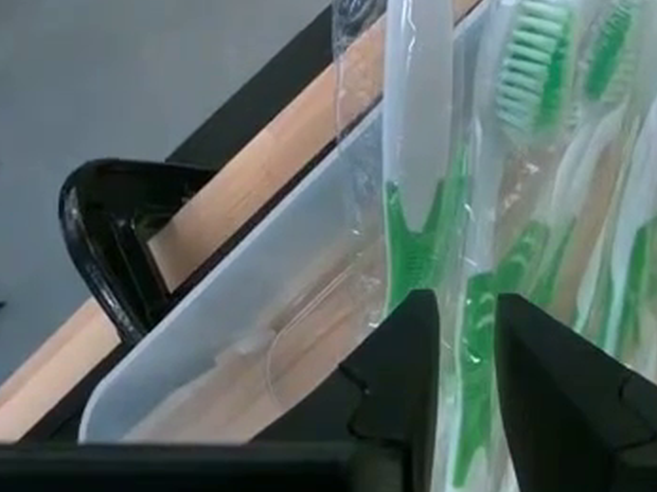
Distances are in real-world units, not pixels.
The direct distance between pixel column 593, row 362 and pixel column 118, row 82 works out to 1.275 metres.
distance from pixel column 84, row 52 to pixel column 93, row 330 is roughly 1.166 metres
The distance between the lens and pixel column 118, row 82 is 1.228 metres.
